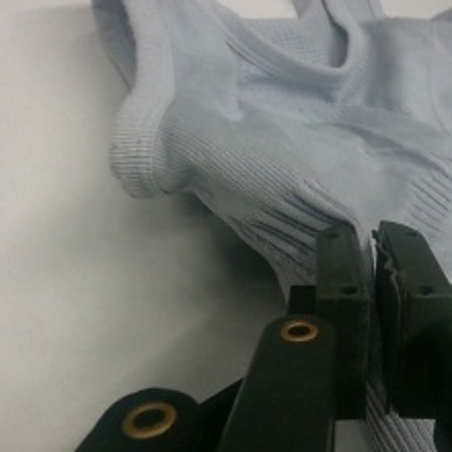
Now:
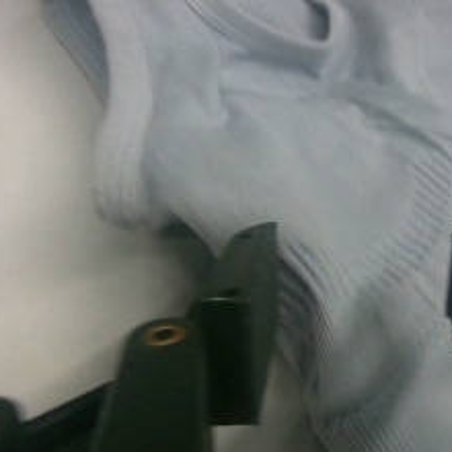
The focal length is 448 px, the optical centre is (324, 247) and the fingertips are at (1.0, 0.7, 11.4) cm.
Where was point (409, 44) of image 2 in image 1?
[423, 71]
